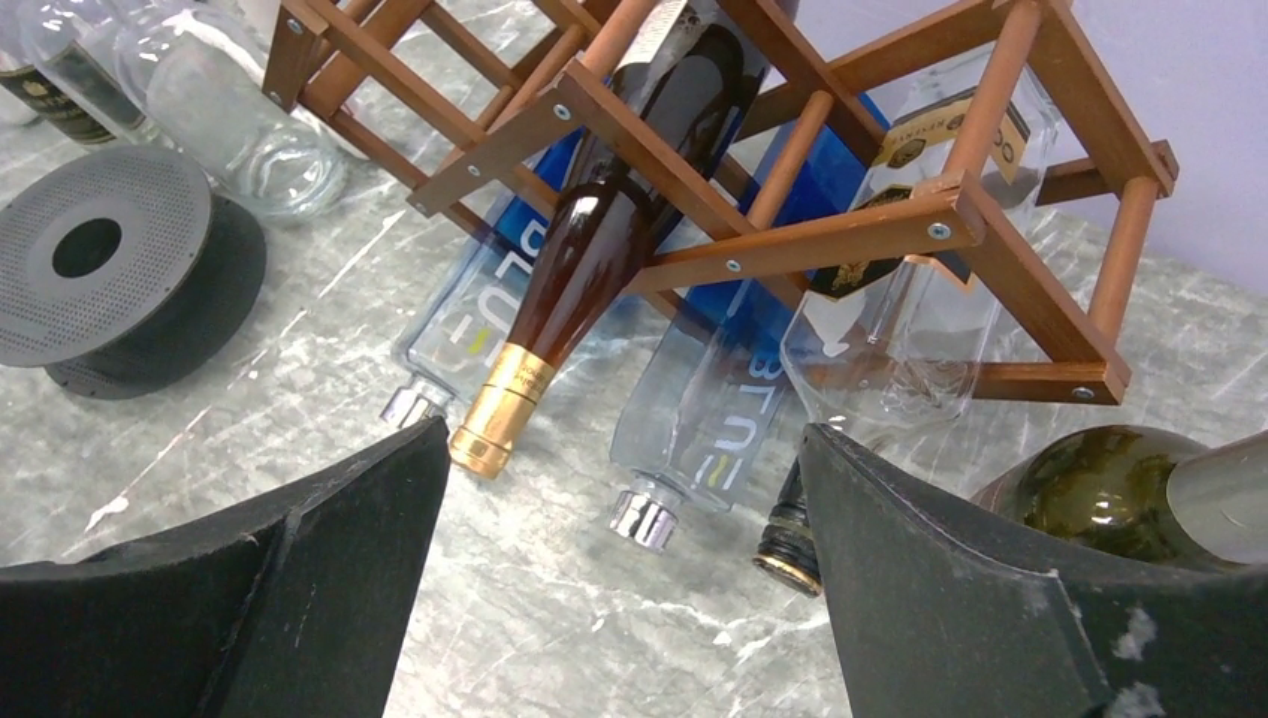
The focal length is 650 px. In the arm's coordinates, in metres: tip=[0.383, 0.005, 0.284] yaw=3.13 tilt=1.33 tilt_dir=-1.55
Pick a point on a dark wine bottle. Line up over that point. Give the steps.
Dark wine bottle: pixel (693, 68)
Going straight down, the gripper lands at: (692, 584)
Error right in the picture ≈ 0.017 m
Error up in the picture ≈ 0.235 m
Picture right, in the arm's axes = (cos(yaw), sin(yaw)) = (cos(3.13), sin(3.13)) = (-1.000, 0.012)
Picture up, in the arm's axes = (-sin(yaw), cos(yaw)) = (-0.012, -1.000)
Move = error right × picture right + error up × picture up = 0.017 × (-1.000, 0.012) + 0.235 × (-0.012, -1.000) = (-0.020, -0.235) m
New position = tip + move = (0.383, 0.005) + (-0.020, -0.235) = (0.363, -0.230) m
Length of the move = √((-0.020)² + (-0.235)²) = 0.236 m
Lined up before moving (within 0.02 m)? 0.236 ≥ 0.02, so no
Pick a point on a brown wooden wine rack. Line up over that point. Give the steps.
Brown wooden wine rack: pixel (332, 44)
Going straight down, the gripper lands at: (692, 584)
Error right in the picture ≈ -0.162 m
Error up in the picture ≈ 0.233 m
Picture right, in the arm's axes = (cos(yaw), sin(yaw)) = (cos(3.13), sin(3.13)) = (-1.000, 0.012)
Picture up, in the arm's axes = (-sin(yaw), cos(yaw)) = (-0.012, -1.000)
Move = error right × picture right + error up × picture up = -0.162 × (-1.000, 0.012) + 0.233 × (-0.012, -1.000) = (0.159, -0.235) m
New position = tip + move = (0.383, 0.005) + (0.159, -0.235) = (0.542, -0.230) m
Length of the move = √(0.159² + (-0.235)²) = 0.284 m
Lined up before moving (within 0.02 m)? 0.284 ≥ 0.02, so no
